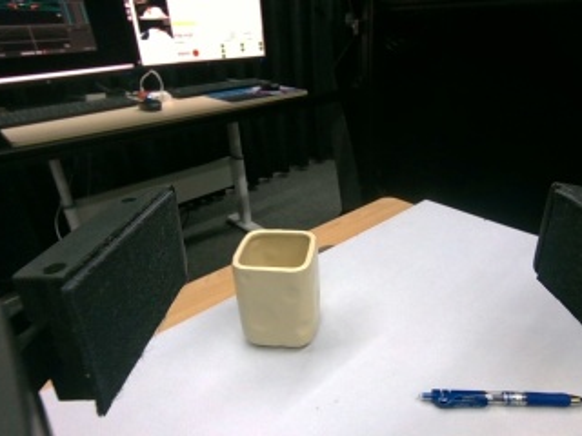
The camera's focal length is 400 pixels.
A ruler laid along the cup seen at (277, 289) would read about 128 millimeters.
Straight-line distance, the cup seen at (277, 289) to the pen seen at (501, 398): 233 millimeters.
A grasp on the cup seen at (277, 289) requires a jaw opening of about 86 millimeters.
